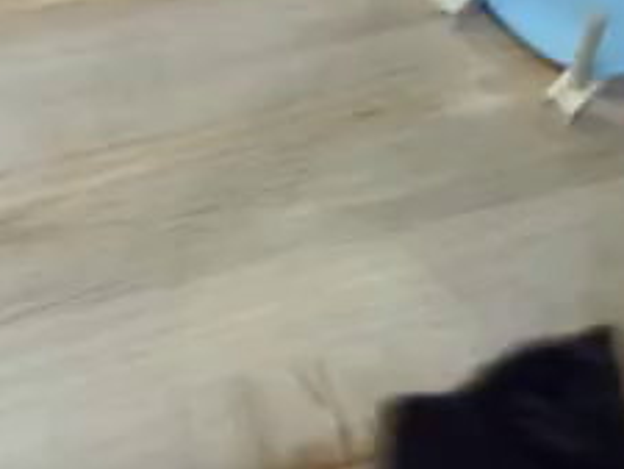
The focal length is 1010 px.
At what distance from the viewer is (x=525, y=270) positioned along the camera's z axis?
0.42 metres

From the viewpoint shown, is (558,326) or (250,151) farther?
(250,151)

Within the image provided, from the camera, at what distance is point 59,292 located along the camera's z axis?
1.409 ft

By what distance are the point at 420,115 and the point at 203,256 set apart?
0.11 m

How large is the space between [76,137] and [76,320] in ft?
0.26

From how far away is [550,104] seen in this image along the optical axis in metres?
0.44

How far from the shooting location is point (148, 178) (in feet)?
1.45

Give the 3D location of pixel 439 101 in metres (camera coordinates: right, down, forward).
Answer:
(0.057, -0.059, 0.445)

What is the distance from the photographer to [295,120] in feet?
1.46

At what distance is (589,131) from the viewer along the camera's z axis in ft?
1.43

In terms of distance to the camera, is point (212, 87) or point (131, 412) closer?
point (131, 412)

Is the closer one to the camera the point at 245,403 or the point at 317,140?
the point at 245,403

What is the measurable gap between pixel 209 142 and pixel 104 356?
0.10 meters

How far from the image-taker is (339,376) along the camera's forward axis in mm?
410

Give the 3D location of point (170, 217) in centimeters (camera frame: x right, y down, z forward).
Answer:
(-5.7, -0.7, 43.6)

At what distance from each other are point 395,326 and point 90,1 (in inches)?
7.77

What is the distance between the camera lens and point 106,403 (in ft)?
1.36

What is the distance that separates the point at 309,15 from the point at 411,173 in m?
0.09

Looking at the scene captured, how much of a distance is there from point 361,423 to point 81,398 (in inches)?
4.34

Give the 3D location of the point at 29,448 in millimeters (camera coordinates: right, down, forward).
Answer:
(-108, 83, 411)

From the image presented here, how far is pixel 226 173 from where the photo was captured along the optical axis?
1.447 feet
